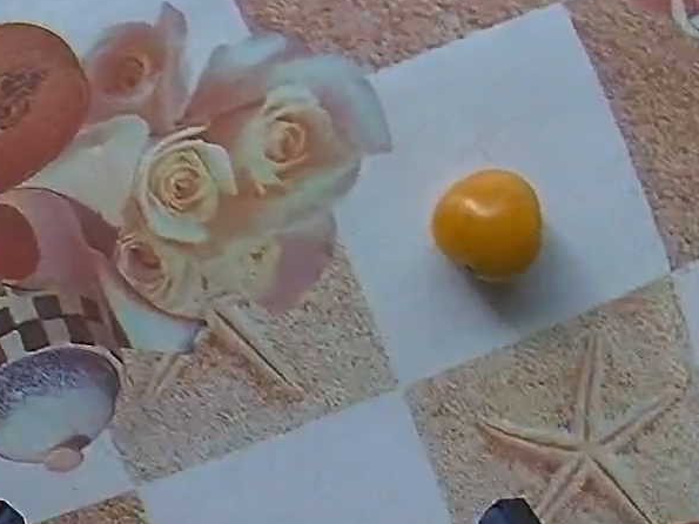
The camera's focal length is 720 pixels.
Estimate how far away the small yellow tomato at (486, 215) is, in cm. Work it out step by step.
True size ≈ 2.1 cm
Opposite edges: (486, 169), (486, 279)
Apparent size = 279 − 169 = 110 px
Depth = focal length × true size ÷ apparent size = 720 × 2.1 ÷ 110 = 13.7 cm
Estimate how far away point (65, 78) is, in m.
0.158
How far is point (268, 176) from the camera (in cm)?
15.3
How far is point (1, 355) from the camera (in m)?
0.169
